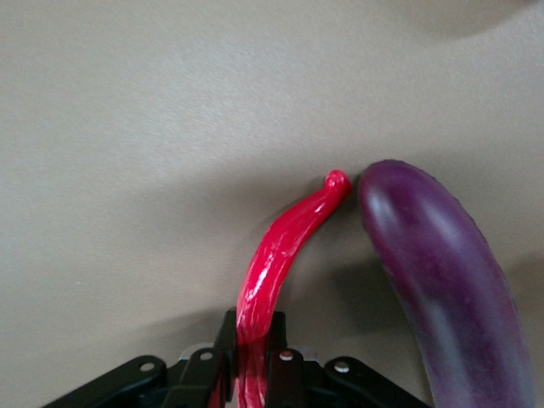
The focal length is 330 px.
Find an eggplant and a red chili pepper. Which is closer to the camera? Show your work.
Eggplant: at (446, 276), depth ~ 11.3 cm
Red chili pepper: at (291, 229), depth ~ 13.3 cm
Compare the depths: 11.3 < 13.3
Closer to the camera: eggplant
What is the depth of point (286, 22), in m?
0.137
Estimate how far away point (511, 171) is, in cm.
14.6
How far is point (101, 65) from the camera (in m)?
0.140
